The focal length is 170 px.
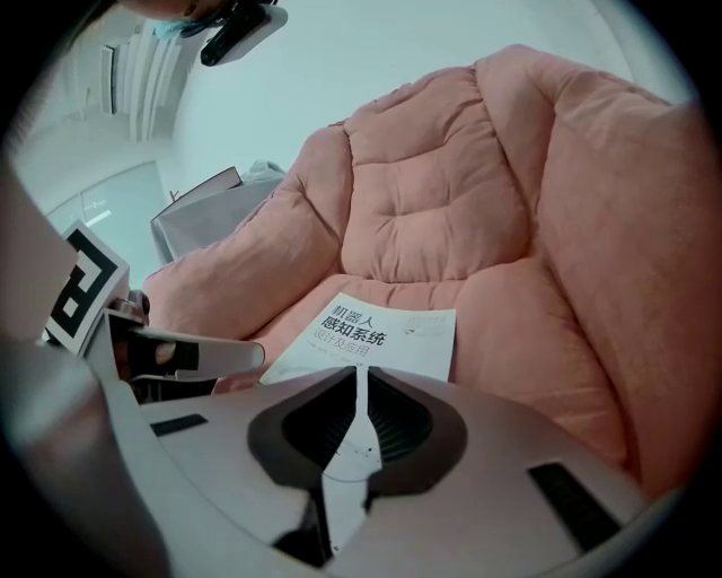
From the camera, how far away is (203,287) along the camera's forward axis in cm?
18.0

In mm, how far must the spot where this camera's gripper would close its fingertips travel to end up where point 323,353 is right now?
107

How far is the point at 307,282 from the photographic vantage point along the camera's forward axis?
29.9cm

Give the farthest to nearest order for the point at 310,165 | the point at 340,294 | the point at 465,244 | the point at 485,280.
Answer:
the point at 310,165 > the point at 340,294 > the point at 465,244 > the point at 485,280

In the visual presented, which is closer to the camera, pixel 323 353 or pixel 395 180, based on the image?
pixel 323 353

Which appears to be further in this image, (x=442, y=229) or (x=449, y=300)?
(x=442, y=229)

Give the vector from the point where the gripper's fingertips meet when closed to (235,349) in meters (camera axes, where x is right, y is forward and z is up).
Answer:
(-0.095, 0.007, 0.001)

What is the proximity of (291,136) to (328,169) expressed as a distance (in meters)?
0.492

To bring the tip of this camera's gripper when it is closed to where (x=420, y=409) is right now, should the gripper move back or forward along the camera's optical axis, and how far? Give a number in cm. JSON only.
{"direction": "back", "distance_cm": 5.0}

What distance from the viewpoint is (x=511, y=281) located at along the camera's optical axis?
15.3 centimetres

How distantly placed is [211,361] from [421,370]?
184mm

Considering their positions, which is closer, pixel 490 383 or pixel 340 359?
pixel 490 383

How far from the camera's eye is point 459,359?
148 mm

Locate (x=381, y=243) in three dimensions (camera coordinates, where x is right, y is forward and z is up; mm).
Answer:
(39, 326, 80)

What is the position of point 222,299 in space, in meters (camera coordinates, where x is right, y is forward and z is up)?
(-0.190, 0.194, -0.021)

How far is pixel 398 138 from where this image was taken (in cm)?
31.3

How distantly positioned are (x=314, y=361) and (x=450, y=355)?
0.505 ft

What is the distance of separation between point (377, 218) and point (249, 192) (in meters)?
0.347

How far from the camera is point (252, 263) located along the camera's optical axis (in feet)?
0.763

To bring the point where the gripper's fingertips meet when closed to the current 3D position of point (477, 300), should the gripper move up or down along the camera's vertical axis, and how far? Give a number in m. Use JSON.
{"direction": "up", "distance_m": 0.034}

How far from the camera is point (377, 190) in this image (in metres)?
0.354

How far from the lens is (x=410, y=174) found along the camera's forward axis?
318 mm

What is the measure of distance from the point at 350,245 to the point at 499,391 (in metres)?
0.336

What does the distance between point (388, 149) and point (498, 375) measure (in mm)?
458

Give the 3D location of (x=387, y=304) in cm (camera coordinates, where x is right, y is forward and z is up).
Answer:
(3.9, 26.1, -3.1)

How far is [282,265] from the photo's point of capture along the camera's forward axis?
0.265 meters

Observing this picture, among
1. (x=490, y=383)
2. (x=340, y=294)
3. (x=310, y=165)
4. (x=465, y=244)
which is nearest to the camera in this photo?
(x=490, y=383)
